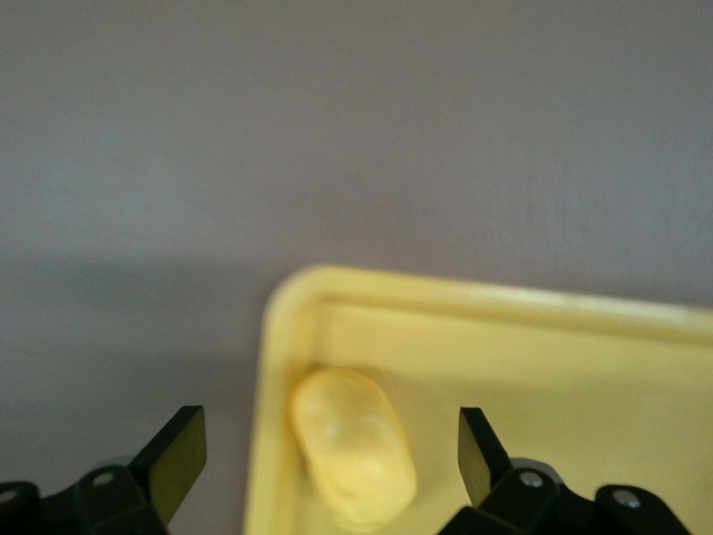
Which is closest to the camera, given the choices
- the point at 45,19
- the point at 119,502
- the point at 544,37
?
the point at 119,502

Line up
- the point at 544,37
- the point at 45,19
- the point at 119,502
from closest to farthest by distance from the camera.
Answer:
the point at 119,502 → the point at 544,37 → the point at 45,19

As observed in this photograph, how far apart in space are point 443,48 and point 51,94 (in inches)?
10.37

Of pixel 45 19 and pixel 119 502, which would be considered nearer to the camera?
pixel 119 502

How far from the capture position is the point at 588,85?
10.49 inches

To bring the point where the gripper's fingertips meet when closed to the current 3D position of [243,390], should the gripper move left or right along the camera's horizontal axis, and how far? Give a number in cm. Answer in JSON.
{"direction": "left", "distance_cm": 6.8}

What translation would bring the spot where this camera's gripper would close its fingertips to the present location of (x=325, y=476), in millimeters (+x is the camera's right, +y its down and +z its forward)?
(-10, 57, 87)

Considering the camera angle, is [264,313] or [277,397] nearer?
[277,397]

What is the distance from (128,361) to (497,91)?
30.3 cm

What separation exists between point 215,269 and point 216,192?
51mm

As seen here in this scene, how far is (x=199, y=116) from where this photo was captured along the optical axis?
0.930 ft

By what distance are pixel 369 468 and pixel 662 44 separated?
1.019 ft

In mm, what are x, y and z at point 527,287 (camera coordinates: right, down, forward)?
(107, 9, 275)

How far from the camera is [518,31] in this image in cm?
26.8

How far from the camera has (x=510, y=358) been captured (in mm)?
279

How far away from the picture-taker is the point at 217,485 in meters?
0.30

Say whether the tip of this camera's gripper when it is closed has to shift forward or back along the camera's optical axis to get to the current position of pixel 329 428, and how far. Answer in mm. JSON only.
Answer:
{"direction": "forward", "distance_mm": 86}

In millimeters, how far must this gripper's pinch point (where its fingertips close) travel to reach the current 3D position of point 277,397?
112

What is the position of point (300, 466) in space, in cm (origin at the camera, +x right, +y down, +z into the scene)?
(-4.0, 13.1, 28.9)

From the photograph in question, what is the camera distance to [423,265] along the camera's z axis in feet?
0.91

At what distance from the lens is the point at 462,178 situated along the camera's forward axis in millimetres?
274

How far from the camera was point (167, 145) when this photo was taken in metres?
0.29

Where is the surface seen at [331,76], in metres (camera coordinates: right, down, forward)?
(-0.018, -0.126, 0.276)

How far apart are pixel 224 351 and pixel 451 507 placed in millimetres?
185

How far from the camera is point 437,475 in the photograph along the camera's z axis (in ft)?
0.94

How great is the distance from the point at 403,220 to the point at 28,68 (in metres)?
0.27
